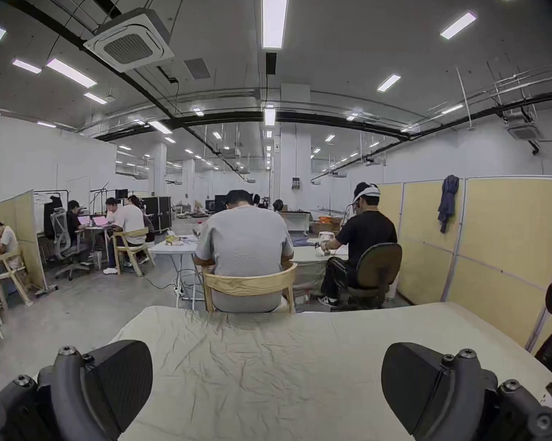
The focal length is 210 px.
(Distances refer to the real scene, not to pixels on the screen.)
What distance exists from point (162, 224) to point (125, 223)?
3.903m

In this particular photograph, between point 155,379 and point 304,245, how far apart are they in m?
2.330

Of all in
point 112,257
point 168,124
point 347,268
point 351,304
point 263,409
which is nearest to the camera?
point 263,409

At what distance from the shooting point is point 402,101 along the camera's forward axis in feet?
20.134

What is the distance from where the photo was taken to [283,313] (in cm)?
99.9

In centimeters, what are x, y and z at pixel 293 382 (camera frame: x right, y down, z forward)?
(6.5, 53.4, 53.8)

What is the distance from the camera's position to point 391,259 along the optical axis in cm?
139.1

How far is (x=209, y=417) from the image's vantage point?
372 millimetres

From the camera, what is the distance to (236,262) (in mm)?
968

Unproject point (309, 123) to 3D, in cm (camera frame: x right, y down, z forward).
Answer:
(103.3, -301.8, 589.3)

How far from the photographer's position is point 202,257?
1.077m

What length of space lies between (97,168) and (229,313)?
238.08 inches

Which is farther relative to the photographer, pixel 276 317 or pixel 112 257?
pixel 112 257

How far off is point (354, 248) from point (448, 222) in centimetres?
100.4

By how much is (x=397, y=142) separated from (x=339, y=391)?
8.670 meters

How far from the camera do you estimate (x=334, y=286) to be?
187.2cm

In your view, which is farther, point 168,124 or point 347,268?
point 168,124

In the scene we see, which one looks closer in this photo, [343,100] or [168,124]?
[168,124]

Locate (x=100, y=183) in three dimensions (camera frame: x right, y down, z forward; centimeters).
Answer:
(-489.3, -119.2, 437.4)

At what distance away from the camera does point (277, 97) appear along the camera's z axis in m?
6.622

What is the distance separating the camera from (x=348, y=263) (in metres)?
1.602

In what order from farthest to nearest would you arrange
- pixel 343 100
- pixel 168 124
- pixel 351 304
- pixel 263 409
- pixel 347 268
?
pixel 343 100
pixel 168 124
pixel 351 304
pixel 347 268
pixel 263 409

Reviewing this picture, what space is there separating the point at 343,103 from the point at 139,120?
7.190 m
